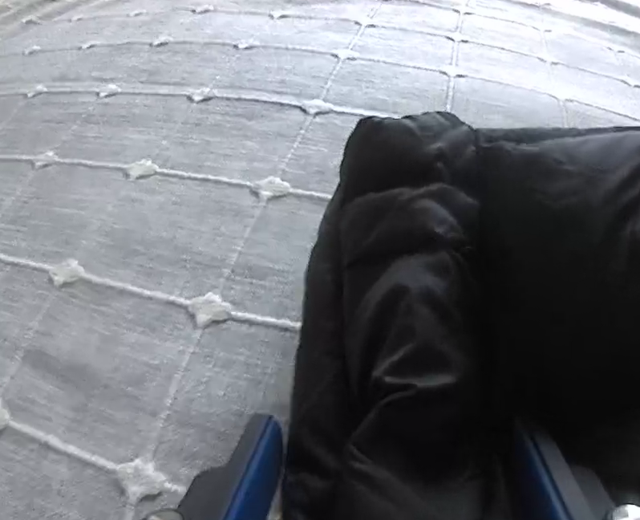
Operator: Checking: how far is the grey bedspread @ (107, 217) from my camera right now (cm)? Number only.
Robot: 21.5
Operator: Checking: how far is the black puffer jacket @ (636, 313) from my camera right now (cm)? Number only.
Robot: 11.8
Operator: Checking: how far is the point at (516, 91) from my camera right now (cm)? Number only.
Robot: 27.6
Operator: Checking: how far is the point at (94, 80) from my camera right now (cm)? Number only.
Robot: 31.1
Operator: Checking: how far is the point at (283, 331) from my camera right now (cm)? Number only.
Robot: 17.0
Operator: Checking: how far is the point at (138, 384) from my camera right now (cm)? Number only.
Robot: 15.9
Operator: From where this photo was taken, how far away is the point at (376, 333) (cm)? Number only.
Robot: 11.4
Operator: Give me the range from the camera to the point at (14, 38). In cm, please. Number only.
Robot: 40.1
